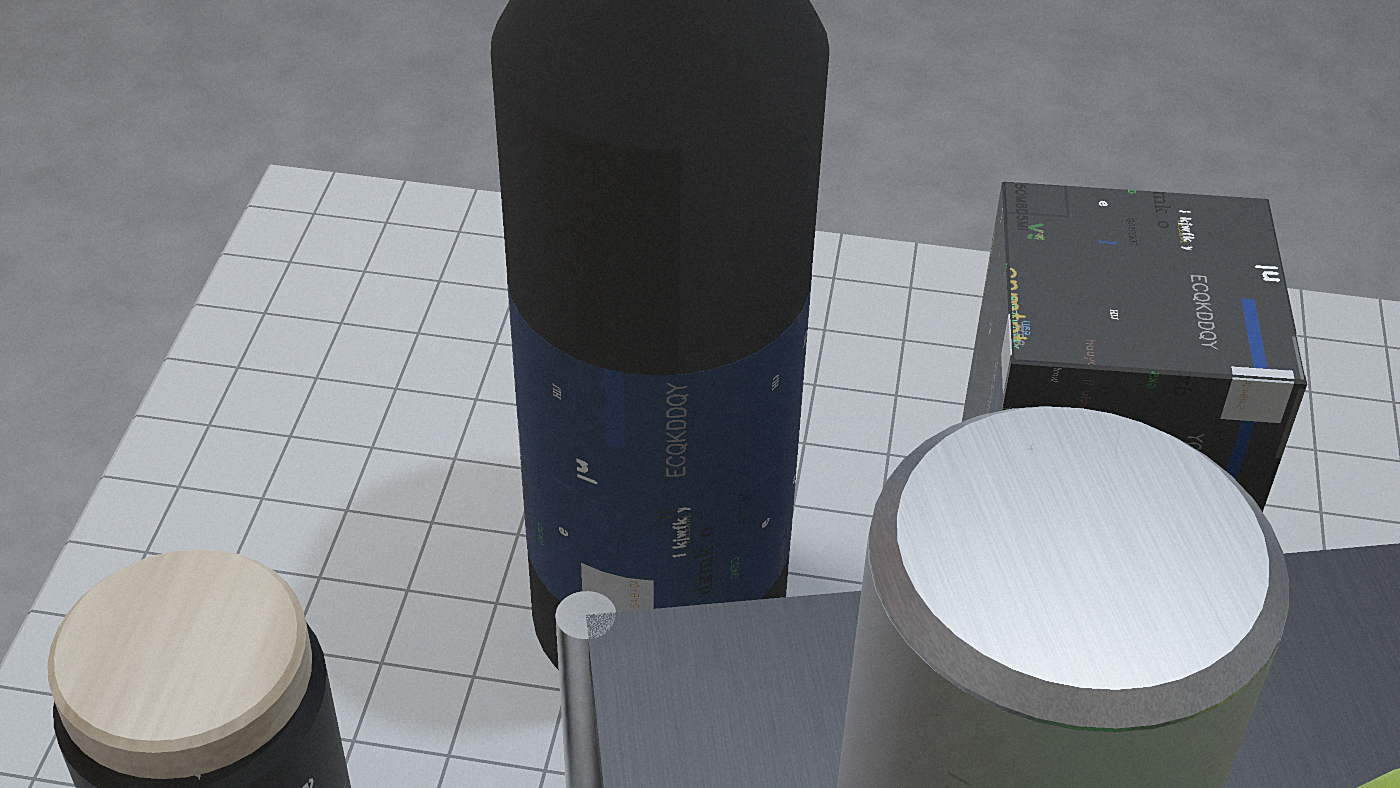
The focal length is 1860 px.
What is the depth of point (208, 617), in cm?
46.3
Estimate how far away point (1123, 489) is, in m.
0.300
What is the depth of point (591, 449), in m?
0.535
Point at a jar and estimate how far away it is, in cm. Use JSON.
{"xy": [193, 680], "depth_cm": 45.0}
